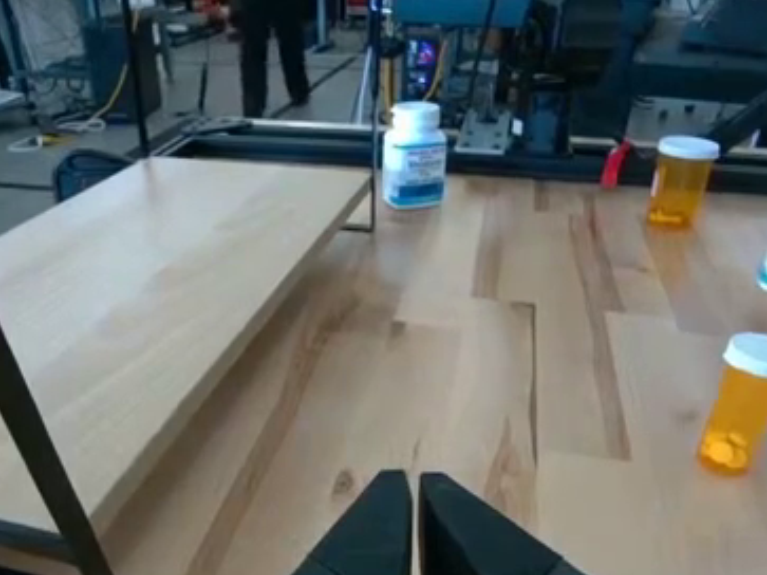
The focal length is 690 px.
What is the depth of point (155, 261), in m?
0.450
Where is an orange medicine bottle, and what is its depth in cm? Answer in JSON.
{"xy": [761, 356], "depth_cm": 32.6}
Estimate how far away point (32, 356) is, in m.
0.361
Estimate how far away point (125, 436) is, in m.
0.306
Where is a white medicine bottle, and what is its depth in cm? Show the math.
Position in the image: (415, 140)
Endpoints: (414, 102), (414, 208)
Size in the image = 208 − 102 = 106 px
True size ≈ 9.9 cm
Distance from the camera = focal length × true size ÷ size in the image = 690 × 9.9 ÷ 106 = 64.4 cm
